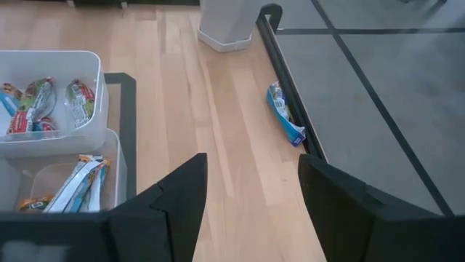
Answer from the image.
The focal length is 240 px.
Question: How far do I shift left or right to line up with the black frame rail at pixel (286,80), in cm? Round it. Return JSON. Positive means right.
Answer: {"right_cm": 10}

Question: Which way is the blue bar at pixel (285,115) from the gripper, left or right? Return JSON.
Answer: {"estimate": "right"}

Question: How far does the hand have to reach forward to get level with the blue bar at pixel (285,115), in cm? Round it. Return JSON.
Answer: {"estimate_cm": 33}

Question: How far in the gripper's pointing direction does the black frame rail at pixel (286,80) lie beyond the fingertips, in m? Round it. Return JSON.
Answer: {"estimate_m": 0.41}

